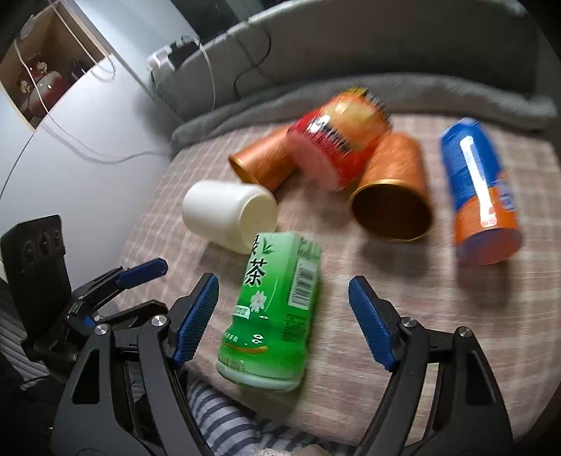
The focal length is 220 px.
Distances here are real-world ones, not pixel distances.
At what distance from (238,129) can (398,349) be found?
1.510 feet

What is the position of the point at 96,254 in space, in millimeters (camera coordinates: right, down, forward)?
(-480, 85, 403)

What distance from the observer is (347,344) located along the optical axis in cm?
14.7

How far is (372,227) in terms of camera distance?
18.1 centimetres

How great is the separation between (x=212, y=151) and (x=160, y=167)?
24.8cm

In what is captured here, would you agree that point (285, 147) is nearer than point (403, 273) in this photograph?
No

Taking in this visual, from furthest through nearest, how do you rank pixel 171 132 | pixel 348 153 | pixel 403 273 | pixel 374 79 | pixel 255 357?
pixel 171 132 > pixel 374 79 > pixel 348 153 > pixel 403 273 > pixel 255 357

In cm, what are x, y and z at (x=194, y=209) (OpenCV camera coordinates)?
(-9.4, -1.3, 22.2)

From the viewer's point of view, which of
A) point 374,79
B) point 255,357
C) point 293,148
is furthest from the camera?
point 374,79

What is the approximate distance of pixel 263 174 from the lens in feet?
0.769

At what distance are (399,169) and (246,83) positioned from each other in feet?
1.202

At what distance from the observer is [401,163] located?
0.463 ft

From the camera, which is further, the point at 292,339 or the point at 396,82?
the point at 396,82

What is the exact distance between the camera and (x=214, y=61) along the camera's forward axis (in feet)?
1.081

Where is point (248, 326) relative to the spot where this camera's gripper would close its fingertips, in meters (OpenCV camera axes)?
(-0.023, 0.033, 0.002)

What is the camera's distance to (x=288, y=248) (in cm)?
15.5

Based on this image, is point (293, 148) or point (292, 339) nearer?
point (292, 339)

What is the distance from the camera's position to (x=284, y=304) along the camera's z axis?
0.139m

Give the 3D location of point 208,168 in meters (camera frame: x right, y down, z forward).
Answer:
(-0.142, -0.104, 0.396)

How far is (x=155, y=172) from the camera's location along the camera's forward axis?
21.44 inches

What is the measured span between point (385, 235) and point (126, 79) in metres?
0.706

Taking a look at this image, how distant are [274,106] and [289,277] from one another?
316 millimetres

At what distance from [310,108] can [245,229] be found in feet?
0.792

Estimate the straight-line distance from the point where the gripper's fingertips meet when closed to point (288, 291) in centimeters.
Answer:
1.8

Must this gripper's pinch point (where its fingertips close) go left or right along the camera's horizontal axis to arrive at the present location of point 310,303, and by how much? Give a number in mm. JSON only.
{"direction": "right", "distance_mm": 20}

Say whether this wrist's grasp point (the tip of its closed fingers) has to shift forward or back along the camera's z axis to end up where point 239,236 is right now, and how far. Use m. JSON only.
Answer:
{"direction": "forward", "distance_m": 0.066}

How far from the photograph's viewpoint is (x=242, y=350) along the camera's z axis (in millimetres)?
122
